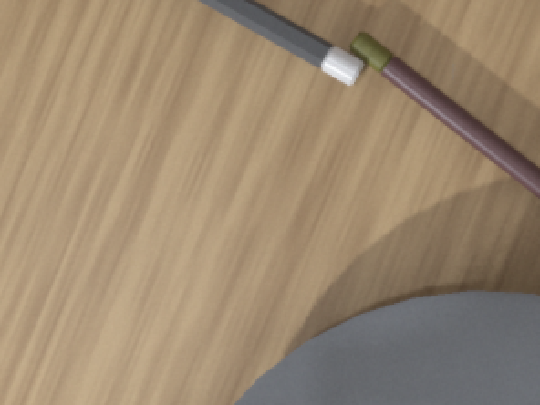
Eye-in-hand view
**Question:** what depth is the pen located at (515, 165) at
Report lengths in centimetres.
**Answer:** about 25.9 cm

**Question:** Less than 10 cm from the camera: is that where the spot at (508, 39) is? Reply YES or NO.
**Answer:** NO

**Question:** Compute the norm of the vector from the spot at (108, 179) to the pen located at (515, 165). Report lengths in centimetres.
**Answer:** about 12.2 cm

